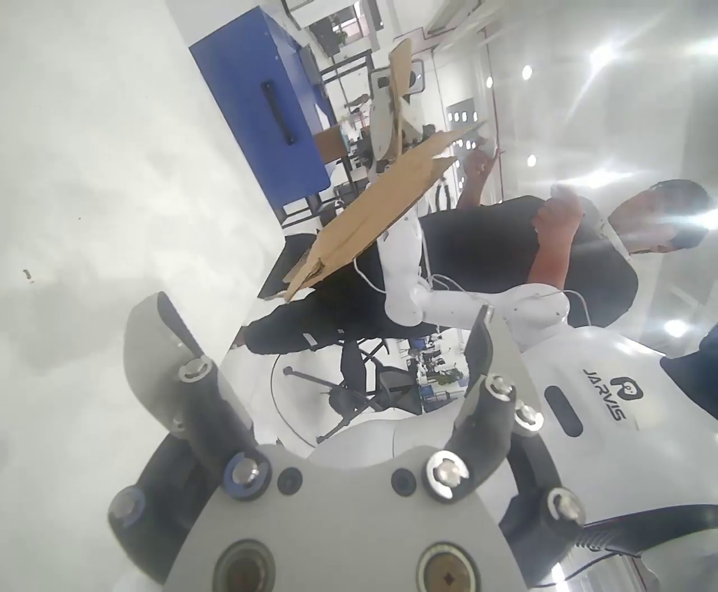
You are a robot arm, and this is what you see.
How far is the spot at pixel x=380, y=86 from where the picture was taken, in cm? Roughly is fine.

The camera is 31 cm from the spot at pixel x=380, y=86.

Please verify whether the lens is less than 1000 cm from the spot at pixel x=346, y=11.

Yes

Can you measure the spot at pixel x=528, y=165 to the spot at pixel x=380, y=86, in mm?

Best guess: 7023 mm.

